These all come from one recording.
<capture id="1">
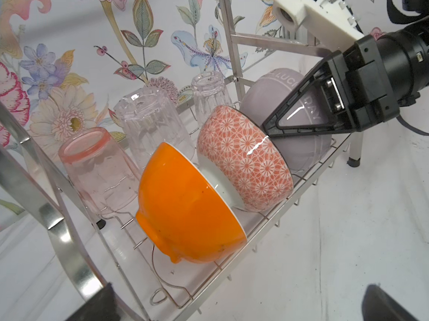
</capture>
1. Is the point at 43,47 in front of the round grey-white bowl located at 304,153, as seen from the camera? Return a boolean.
false
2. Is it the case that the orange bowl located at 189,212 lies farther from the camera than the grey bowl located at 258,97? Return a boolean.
false
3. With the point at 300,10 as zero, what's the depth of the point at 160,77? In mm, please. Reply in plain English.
Relative to the point at 300,10, the point at 160,77 is further back by 369 mm.
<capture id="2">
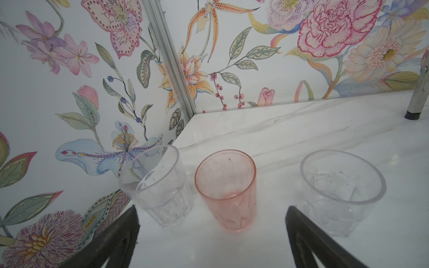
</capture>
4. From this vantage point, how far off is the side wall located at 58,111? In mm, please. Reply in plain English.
Along the camera's viewing axis, the side wall located at 58,111 is 246 mm out.
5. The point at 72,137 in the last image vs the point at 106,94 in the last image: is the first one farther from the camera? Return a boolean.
false
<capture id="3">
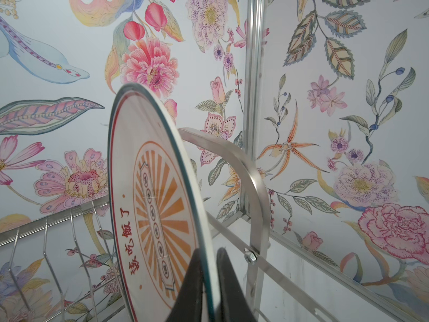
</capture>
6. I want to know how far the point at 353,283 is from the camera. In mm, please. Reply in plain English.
Along the camera's viewing axis, the point at 353,283 is 518 mm out.
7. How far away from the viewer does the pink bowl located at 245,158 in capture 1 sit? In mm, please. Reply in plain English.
The pink bowl located at 245,158 in capture 1 appears at a camera distance of 217 mm.
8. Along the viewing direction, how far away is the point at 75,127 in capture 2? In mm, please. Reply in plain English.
The depth at the point at 75,127 in capture 2 is 267 mm.
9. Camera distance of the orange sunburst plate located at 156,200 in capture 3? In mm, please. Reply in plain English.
The camera sees the orange sunburst plate located at 156,200 in capture 3 at a depth of 159 mm.
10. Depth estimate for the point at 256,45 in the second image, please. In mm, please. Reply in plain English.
The camera is separated from the point at 256,45 in the second image by 425 mm.
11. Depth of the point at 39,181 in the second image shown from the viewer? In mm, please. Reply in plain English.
The point at 39,181 in the second image shown lies at roughly 223 mm from the camera.
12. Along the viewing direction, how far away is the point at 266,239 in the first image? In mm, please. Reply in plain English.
The range from the camera to the point at 266,239 in the first image is 300 mm.
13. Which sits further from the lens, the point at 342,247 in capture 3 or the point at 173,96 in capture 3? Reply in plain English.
As for the point at 173,96 in capture 3 and the point at 342,247 in capture 3, the farther away is the point at 342,247 in capture 3.
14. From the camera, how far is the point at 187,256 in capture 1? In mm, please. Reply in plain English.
The point at 187,256 in capture 1 is at a depth of 213 mm.
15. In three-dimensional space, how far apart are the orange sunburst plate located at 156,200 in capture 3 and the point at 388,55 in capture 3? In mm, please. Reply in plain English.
The distance from the orange sunburst plate located at 156,200 in capture 3 to the point at 388,55 in capture 3 is 492 mm.
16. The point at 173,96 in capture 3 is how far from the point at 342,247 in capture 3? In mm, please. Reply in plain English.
The estimated distance from the point at 173,96 in capture 3 to the point at 342,247 in capture 3 is 602 mm.
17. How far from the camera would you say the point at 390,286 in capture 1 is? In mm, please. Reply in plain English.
Seen from the camera, the point at 390,286 in capture 1 lies at a depth of 228 mm.
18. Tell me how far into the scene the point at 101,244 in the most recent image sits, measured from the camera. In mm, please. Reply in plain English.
The picture puts the point at 101,244 in the most recent image at a depth of 418 mm.
